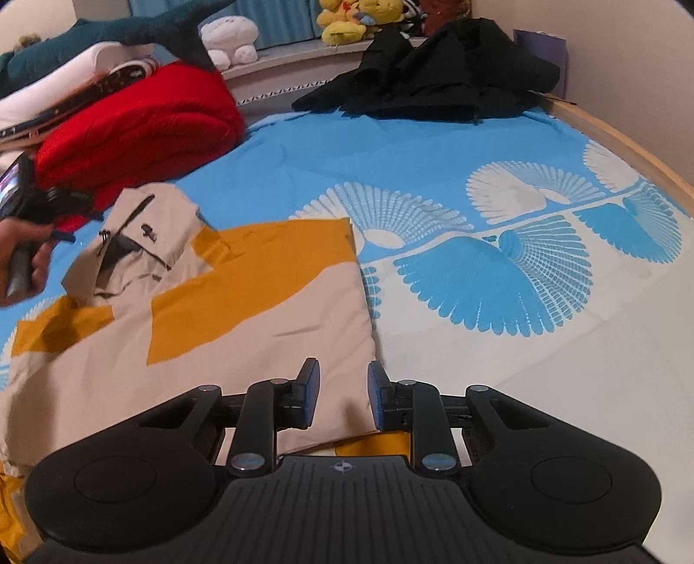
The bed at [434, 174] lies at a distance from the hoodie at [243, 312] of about 369 mm.
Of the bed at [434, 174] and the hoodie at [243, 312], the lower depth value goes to the hoodie.
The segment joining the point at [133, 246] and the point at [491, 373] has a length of 507 mm.
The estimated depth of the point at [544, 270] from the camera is 327 mm.
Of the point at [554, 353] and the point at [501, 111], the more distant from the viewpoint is the point at [501, 111].
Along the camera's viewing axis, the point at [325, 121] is 713 mm out.
